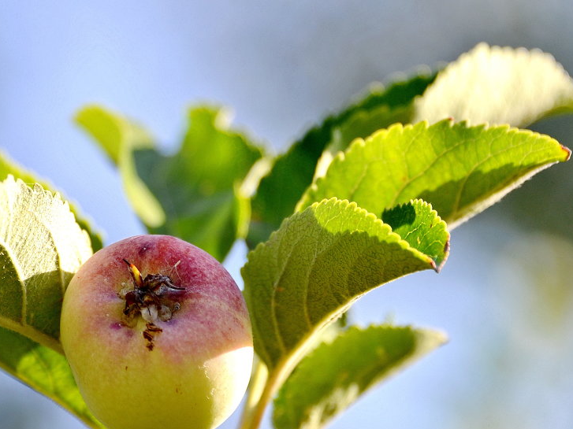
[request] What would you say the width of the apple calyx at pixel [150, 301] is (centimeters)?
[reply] 1.1 centimeters
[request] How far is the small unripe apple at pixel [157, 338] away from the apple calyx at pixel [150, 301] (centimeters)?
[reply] 0.7 centimeters
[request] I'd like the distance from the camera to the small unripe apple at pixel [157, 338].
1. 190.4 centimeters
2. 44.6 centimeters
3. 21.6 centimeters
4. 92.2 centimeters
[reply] 3.
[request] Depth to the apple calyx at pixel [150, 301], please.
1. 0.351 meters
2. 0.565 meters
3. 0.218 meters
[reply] 3.
